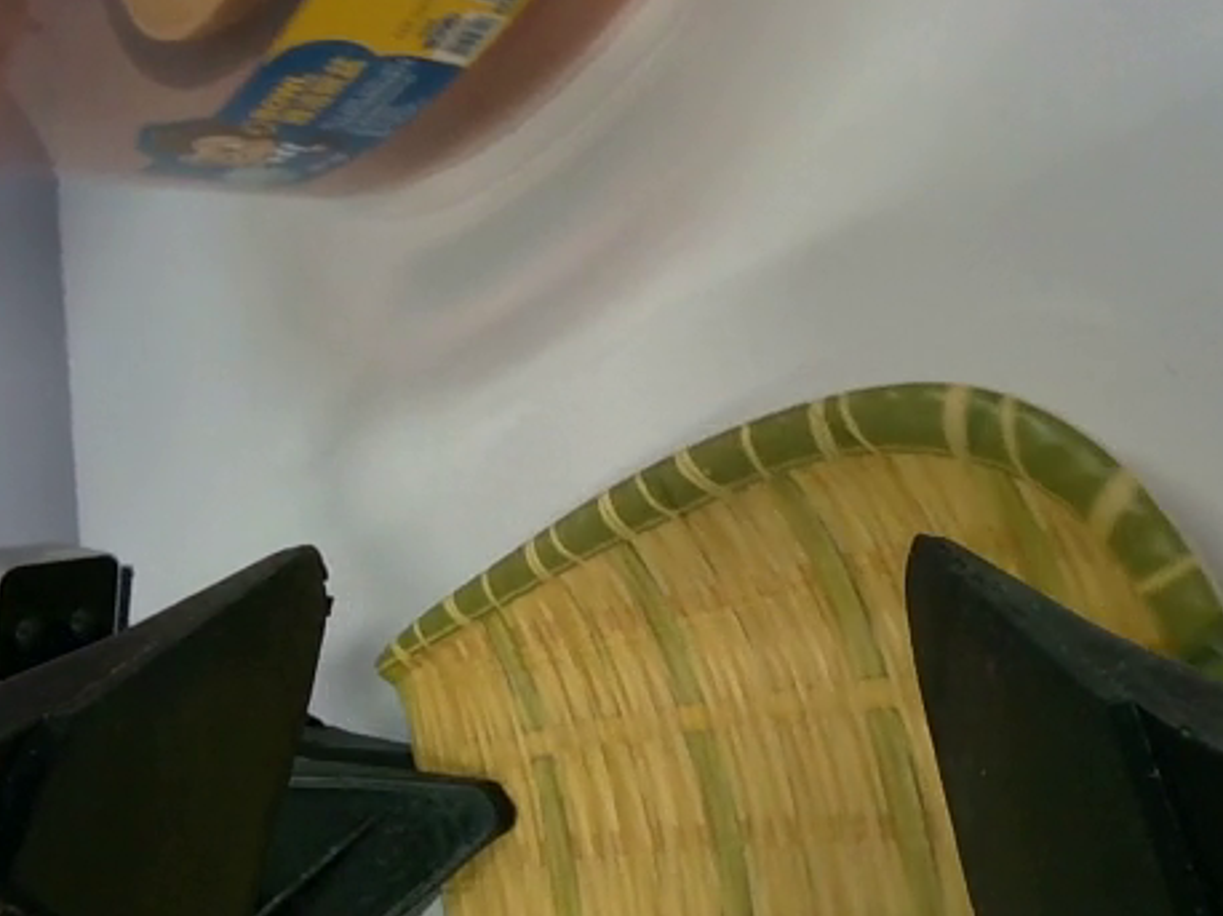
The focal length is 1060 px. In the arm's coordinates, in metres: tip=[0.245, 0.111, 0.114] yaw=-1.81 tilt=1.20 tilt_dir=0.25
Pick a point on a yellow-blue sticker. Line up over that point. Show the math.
Yellow-blue sticker: pixel (407, 9)
Going straight down, the gripper lands at: (979, 553)
Offset right in the image ≈ -0.102 m
Offset up in the image ≈ 0.130 m
Image right, in the arm's axes = (cos(yaw), sin(yaw)) = (cos(-1.81), sin(-1.81)) = (-0.237, -0.972)
Image up, in the arm's axes = (-sin(yaw), cos(yaw)) = (0.972, -0.237)
Move = offset right · image right + offset up · image up = -0.102 · (-0.237, -0.972) + 0.130 · (0.972, -0.237) = (0.151, 0.068) m
Goal = tip + move = (0.245, 0.111) + (0.151, 0.068) = (0.396, 0.179) m
Length of the move = √(0.151² + 0.068²) = 0.166 m
Already lined up (within 0.02 m)? 0.166 ≥ 0.02, so no
